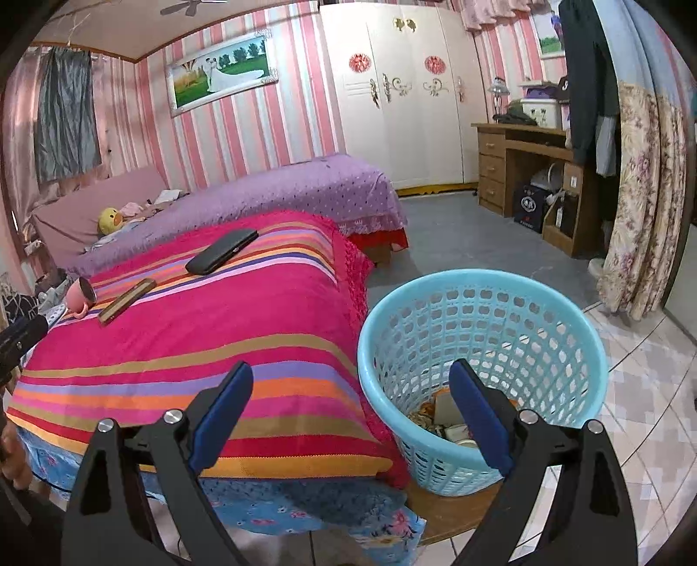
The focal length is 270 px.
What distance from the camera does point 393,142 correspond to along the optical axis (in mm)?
2252

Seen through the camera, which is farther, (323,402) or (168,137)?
(168,137)

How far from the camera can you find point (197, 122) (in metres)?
2.306

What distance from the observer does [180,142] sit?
237.8cm

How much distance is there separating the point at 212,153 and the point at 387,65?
2.119 m

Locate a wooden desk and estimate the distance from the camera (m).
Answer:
(523, 174), 1.598 m

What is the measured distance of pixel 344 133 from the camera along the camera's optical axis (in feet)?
7.072

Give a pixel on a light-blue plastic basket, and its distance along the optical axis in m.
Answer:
(545, 348), 0.262 m

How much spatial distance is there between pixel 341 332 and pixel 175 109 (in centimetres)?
345.9

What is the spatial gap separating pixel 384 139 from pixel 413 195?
2.080 ft

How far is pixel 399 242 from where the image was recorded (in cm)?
123.3

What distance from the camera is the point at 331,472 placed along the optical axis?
15.9cm

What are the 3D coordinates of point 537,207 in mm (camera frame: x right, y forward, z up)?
(1289, 1447, 541)

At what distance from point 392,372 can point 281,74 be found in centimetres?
319.5

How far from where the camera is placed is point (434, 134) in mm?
2235

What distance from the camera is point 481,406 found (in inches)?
3.08

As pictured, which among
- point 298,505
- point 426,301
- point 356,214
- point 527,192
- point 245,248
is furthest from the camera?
point 527,192

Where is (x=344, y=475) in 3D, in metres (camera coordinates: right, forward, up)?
(-0.003, 0.162, -0.139)

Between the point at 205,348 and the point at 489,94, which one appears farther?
the point at 489,94
